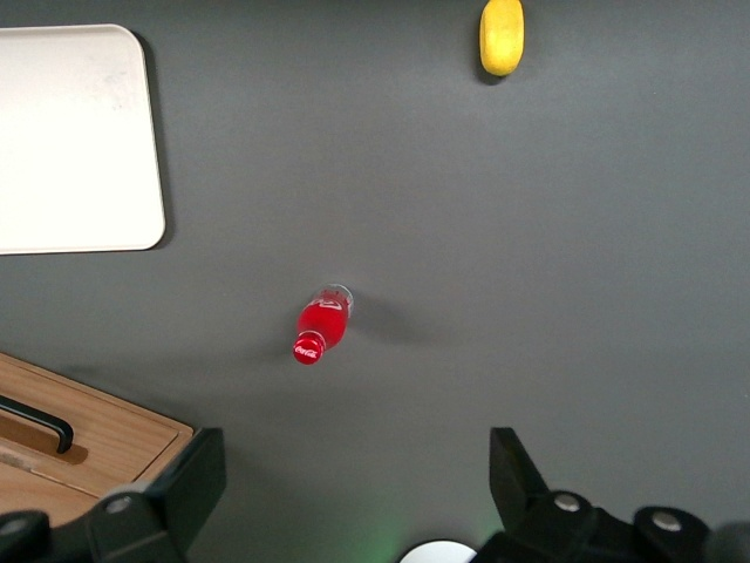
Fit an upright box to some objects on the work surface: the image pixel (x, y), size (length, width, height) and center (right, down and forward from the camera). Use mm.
red coca-cola bottle: [321, 325]; [49, 43, 186]; [-54, 39, 518] mm

